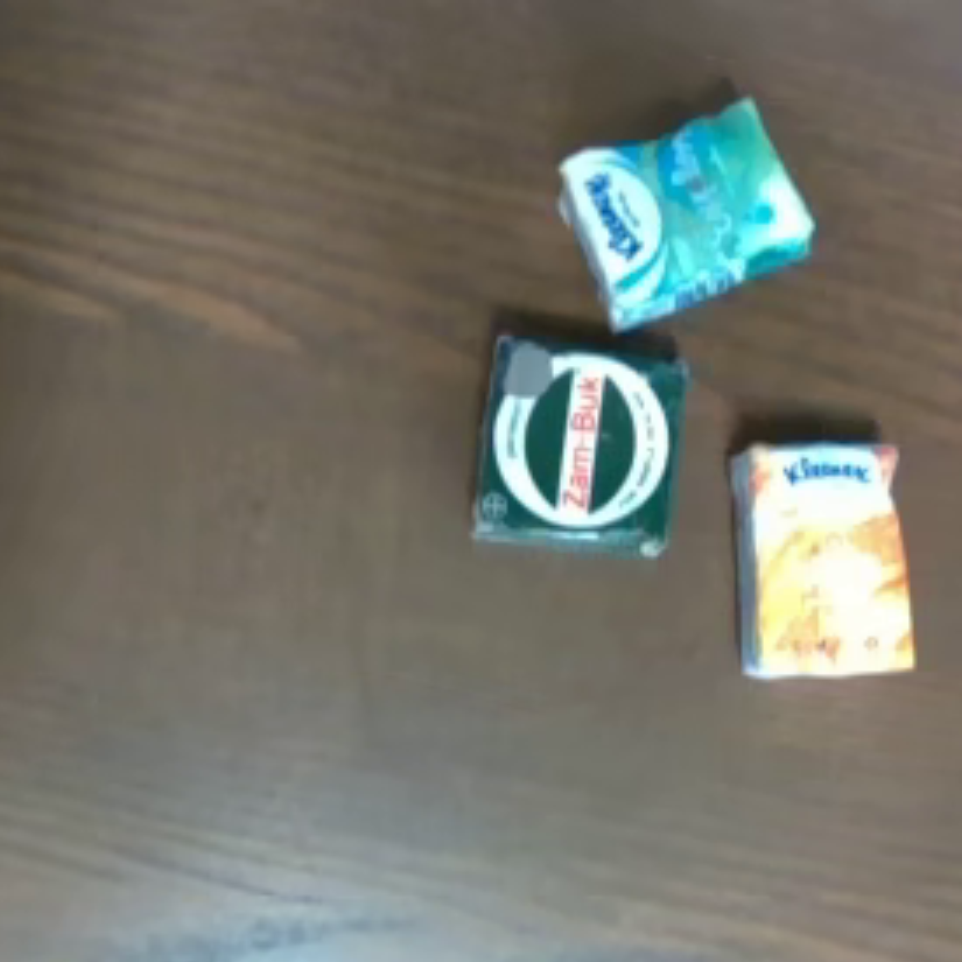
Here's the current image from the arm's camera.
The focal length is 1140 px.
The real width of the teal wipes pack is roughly 69mm.
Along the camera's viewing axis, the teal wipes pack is 357mm out.
